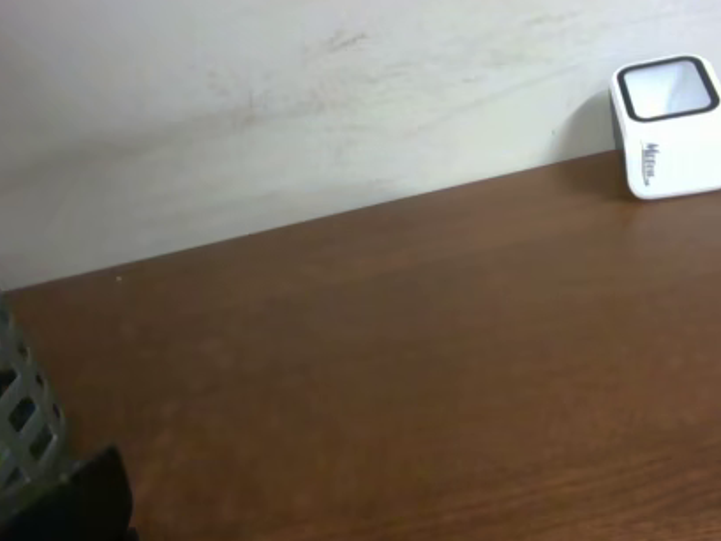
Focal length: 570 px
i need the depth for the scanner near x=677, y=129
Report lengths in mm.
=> Roughly 442 mm
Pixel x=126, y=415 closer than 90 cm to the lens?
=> Yes
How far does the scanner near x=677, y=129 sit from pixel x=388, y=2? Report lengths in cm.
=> Roughly 28.2 cm
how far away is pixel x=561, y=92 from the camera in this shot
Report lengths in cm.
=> Roughly 55.8 cm
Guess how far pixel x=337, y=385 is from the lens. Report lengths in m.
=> Roughly 0.390 m
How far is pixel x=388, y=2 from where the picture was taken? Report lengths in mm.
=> Roughly 530 mm
